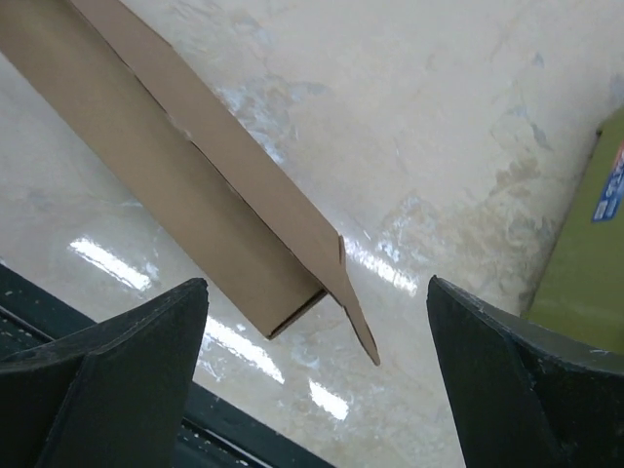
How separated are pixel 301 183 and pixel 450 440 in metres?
0.327

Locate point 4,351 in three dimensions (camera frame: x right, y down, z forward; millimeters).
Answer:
(-303, 107, 364)

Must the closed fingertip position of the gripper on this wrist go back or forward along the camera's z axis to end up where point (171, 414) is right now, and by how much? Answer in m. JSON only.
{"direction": "back", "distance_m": 0.037}

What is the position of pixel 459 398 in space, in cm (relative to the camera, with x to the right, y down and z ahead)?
(4.2, 4.8, 11.5)

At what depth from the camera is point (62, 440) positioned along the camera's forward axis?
0.066m

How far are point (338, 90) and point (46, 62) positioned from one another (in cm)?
27.9

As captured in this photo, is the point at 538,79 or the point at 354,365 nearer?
the point at 354,365

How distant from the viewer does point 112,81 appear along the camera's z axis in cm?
22.1

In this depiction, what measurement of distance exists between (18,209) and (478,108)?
0.503 meters

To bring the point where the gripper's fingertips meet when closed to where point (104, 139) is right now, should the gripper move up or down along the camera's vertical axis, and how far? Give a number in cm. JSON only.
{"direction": "up", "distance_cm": 7.7}

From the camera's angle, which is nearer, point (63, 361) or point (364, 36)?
point (63, 361)

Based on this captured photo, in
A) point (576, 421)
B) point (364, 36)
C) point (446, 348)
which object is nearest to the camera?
point (576, 421)

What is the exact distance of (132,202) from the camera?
0.390 meters

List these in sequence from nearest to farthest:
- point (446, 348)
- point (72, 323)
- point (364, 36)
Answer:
point (446, 348)
point (72, 323)
point (364, 36)

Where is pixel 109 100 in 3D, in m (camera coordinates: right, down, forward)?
(-0.123, -0.081, 0.222)

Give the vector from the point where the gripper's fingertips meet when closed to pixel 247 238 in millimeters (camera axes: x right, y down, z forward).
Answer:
(-43, -19, 84)

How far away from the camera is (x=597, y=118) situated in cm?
46.2

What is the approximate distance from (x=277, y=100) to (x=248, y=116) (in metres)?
0.036

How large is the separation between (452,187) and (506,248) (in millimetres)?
94

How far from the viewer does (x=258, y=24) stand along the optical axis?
41.5 cm

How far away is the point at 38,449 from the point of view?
6.3 cm

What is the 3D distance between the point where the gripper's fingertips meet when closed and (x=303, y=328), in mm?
268

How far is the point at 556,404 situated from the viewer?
0.222ft

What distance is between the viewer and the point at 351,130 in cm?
42.3

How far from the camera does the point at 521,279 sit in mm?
440

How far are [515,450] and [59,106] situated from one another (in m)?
0.267
